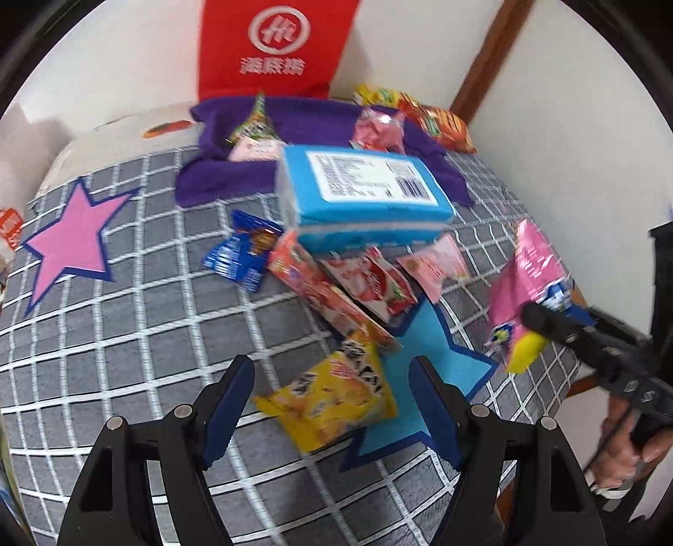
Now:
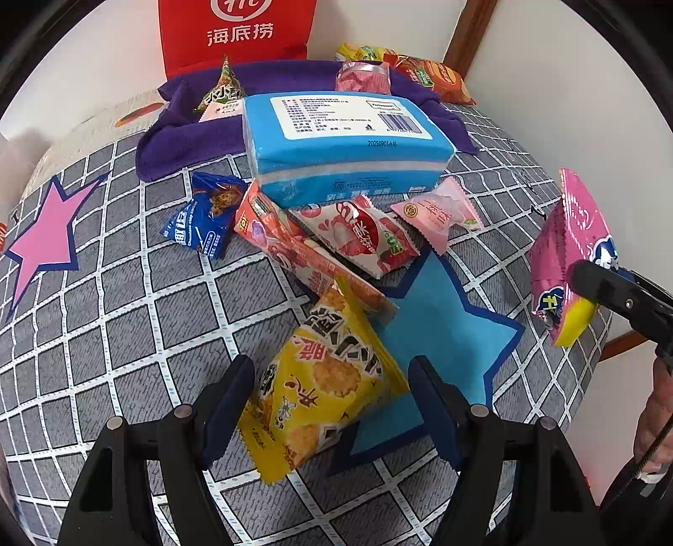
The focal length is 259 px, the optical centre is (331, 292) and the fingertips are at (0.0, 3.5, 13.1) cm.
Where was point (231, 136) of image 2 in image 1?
[264, 178]
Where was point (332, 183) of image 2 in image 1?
[352, 237]
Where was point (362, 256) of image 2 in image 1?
[374, 302]
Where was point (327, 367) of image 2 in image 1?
[354, 387]
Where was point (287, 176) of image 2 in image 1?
[319, 230]
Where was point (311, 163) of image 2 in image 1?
[339, 221]
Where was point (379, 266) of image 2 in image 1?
[386, 310]
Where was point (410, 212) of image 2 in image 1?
[412, 266]
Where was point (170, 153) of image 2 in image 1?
[208, 184]
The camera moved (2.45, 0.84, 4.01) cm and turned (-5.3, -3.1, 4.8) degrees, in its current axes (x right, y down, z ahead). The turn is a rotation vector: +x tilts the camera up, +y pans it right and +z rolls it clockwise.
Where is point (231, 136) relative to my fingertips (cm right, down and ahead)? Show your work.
Match in image 1: (264, 178)
Lens distortion: too large to triangulate
Estimated depth ≈ 18.4 cm
Right of the camera ≈ -8.8 cm
Down from the camera ≈ -13.6 cm
From the fingertips = (right, down, depth) - fingertips = (-8.8, -13.6, 18.4) - (0.0, 3.5, 13.1) = (-8.8, -17.1, 5.3) cm
Is that point where the fingertips would close? no
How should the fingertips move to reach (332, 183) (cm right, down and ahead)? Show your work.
Match in image 1: (352, 237)
Lens distortion: small
Corrected for the turn = (352, 237) rotated by (5.3, 3.1, -4.8) degrees = (361, 209)
Shift in x = 361 - 332 = 29 px
Pixels from centre = 361 - 331 = 30 px
Depth = (focal length * move right - pixels from centre * move ahead) / shift = (259 * 2.45 - 30 * 4.01) / 29 = (634.55 - 120.3) / 29 = 514.25 / 29 = 17.7 cm
Right of the camera ≈ 0.0 cm
Down from the camera ≈ -7.9 cm
From the fingertips = (right, down, depth) - fingertips = (0.0, -7.9, 17.7) - (0.0, 3.5, 13.1) = (0.0, -11.4, 4.6) cm
Is that point where the fingertips would close? no
